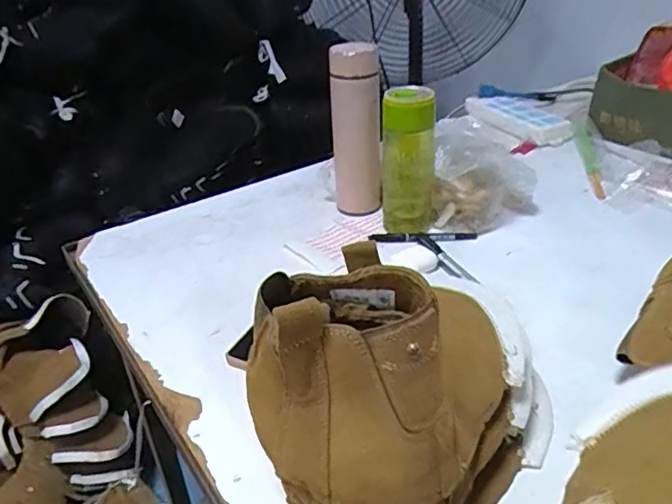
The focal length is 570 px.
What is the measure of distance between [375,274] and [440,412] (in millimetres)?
94

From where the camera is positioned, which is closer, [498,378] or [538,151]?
[498,378]

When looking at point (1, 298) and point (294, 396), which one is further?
point (1, 298)

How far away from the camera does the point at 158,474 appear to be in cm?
121.2

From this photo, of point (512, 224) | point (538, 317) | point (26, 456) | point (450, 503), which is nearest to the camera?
point (450, 503)

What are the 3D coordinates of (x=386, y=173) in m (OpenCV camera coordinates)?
(0.070, -0.110, 0.800)

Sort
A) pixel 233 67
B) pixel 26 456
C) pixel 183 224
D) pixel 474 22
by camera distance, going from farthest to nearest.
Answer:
pixel 233 67 → pixel 474 22 → pixel 26 456 → pixel 183 224

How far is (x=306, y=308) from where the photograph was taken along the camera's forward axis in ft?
0.980

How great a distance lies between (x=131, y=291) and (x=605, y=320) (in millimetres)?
652

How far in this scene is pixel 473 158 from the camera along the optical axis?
717mm

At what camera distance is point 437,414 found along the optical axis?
1.125ft

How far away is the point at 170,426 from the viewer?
51.9cm

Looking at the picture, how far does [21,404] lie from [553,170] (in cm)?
121.7

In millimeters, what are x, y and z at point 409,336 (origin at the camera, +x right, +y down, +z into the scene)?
(40, 46, 312)

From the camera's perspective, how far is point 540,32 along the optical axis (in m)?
1.489

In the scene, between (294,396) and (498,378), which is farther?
(498,378)

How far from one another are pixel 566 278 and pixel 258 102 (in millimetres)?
1447

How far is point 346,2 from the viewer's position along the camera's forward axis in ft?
4.655

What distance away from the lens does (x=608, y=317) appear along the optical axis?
643 mm

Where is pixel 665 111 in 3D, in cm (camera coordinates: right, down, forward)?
(53.9, -23.0, 94.0)

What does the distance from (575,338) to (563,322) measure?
1.06 inches

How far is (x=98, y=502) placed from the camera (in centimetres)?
122.7

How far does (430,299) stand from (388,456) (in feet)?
0.312
